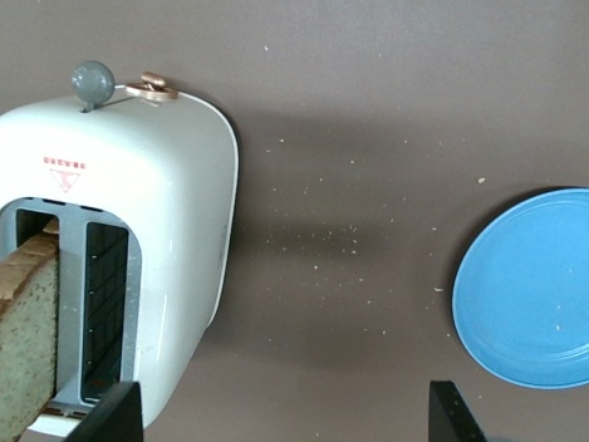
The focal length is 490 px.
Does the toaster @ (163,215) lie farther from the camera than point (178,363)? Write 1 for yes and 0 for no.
0
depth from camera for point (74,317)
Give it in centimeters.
31.0
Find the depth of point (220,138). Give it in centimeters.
37.7
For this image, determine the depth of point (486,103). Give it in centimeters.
39.9
